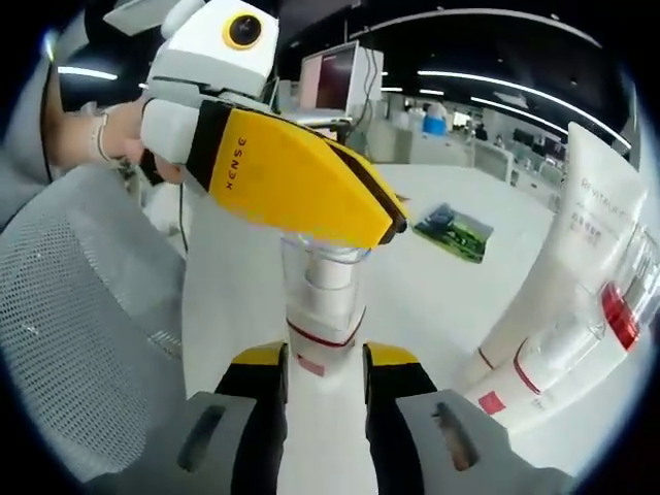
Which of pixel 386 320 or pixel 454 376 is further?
pixel 386 320

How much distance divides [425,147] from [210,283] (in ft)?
9.673

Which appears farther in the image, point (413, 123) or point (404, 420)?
point (413, 123)

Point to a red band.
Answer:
(619, 316)

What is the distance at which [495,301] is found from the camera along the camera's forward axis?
0.194m

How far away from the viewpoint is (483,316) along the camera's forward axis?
0.179 meters

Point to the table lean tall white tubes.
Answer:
(571, 278)

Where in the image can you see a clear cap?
(325, 271)

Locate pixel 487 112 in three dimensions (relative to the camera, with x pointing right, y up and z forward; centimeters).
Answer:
(358.3, 302.6, 315.4)

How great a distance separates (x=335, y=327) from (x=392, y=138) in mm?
3700

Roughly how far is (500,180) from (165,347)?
3.975 ft

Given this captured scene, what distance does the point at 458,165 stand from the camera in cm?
201.2

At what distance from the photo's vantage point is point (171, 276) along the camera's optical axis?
21.0 cm

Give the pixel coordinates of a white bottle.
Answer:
(324, 356)

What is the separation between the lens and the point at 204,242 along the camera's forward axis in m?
0.270

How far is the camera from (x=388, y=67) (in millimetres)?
3555

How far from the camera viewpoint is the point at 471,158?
159.9 cm

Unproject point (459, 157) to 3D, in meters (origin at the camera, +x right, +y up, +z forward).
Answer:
(1.486, 1.022, 1.961)

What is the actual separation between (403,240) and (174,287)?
0.293 meters

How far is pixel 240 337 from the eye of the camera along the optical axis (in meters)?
0.162

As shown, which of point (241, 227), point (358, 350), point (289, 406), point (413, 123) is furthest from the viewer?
point (413, 123)

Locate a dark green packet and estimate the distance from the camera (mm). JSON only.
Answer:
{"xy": [454, 229], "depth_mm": 314}
